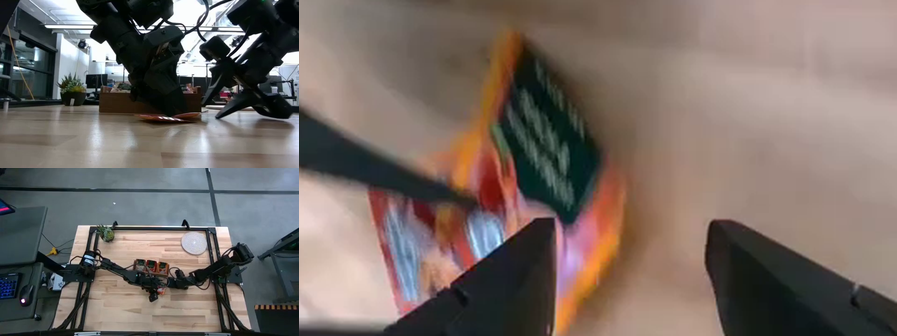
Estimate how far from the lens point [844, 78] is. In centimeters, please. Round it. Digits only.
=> 12
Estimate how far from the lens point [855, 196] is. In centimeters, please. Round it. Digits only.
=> 12
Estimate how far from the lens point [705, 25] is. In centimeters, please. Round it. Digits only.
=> 13
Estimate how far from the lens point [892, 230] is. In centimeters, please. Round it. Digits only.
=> 12
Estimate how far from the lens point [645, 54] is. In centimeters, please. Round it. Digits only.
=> 15
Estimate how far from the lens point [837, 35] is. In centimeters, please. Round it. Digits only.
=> 11
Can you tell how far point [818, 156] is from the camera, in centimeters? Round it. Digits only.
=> 12
